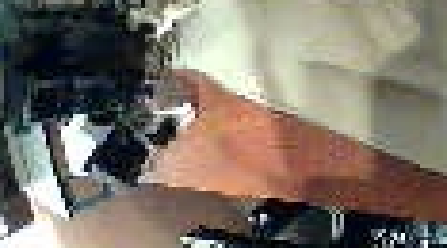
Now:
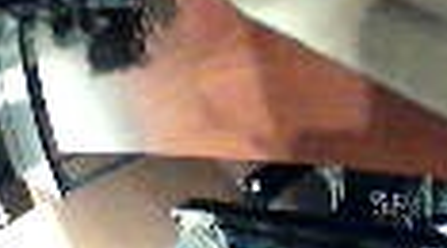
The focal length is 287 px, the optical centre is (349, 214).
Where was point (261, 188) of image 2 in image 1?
[269, 220]
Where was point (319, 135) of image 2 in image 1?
[327, 179]
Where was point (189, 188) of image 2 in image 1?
[198, 218]
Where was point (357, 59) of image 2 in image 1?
[363, 121]
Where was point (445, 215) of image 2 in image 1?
[441, 246]
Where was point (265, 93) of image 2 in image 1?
[280, 142]
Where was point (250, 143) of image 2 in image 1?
[264, 184]
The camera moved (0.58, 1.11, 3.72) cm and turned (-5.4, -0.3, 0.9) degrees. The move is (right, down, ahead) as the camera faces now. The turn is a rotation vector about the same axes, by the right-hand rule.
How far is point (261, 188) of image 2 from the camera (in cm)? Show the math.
In image 1: (269, 220)
Lens distortion: small
Without the rotation = (269, 220) rotated by (5.4, 0.3, -0.9) degrees = (270, 194)
Shift in x = 270 - 261 = 9 px, too small to triangulate
Depth by eye: about 46.3 cm
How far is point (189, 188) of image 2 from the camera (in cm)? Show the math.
In image 1: (198, 218)
Lens distortion: too large to triangulate
Depth by eye: about 162.3 cm
